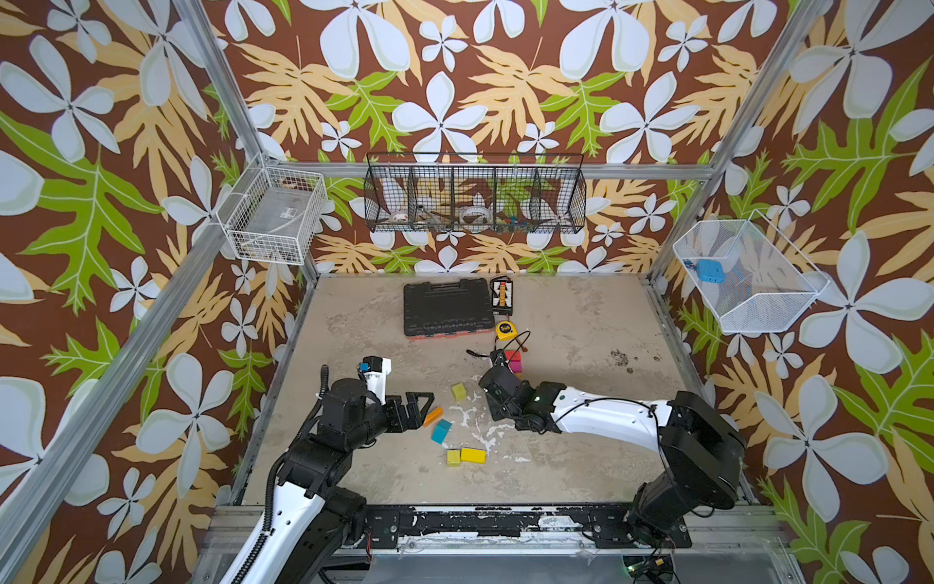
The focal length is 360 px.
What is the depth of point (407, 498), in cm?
80.3
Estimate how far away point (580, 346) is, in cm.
104.7
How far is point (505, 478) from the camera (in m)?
0.82
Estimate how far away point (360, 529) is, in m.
0.68
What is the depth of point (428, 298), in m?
1.11
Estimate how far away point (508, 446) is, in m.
0.87
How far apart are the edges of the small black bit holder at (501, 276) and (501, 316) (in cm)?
15.5
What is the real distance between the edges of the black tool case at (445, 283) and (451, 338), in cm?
20.0
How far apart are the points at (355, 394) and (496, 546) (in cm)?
46.7
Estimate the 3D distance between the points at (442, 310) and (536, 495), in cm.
54.8
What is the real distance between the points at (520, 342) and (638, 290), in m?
0.48
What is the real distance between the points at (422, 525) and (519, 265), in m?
0.83
